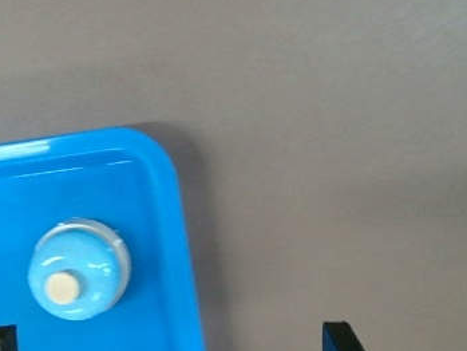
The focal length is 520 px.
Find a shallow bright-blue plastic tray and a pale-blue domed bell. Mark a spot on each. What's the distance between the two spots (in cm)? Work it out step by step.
Shallow bright-blue plastic tray: pixel (155, 283), depth ~ 35.0 cm
Pale-blue domed bell: pixel (79, 269), depth ~ 31.6 cm
Difference in the image plane ~ 4.7 cm
Depth difference = 35.0 - 31.6 = 3.4 cm
Total distance = sqrt(difference in the image plane**2 + depth difference**2) = sqrt(4.7**2 + 3.4**2) = 5.8 cm
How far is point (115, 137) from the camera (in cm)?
31.0
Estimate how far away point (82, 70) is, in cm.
34.3
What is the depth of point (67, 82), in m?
0.345
